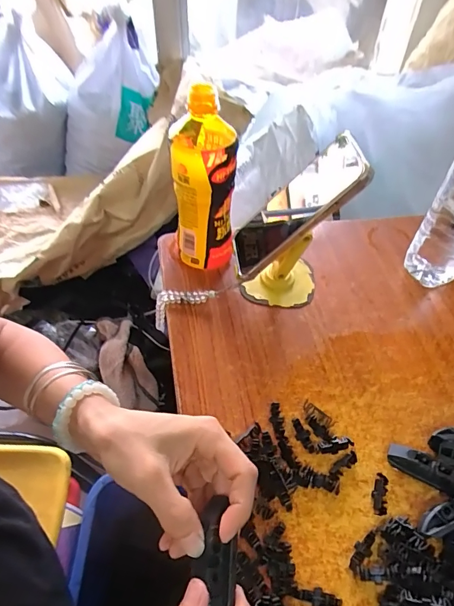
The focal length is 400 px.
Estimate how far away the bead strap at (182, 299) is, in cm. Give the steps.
Edge pixels: (157, 329), (215, 290)
Actual size ≈ 8.2 cm
Apparent size = √((215 − 157)² + (329 − 290)²) = 70 px
Distance from the camera = focal length × actual size ÷ apparent size = 400 × 8.2 ÷ 70 = 46.9 cm
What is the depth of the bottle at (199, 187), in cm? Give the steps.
Edge pixels: (202, 82), (202, 270)
Actual size ≈ 20.6 cm
Apparent size = 270 − 82 = 188 px
Distance from the camera = focal length × actual size ÷ apparent size = 400 × 20.6 ÷ 188 = 43.8 cm
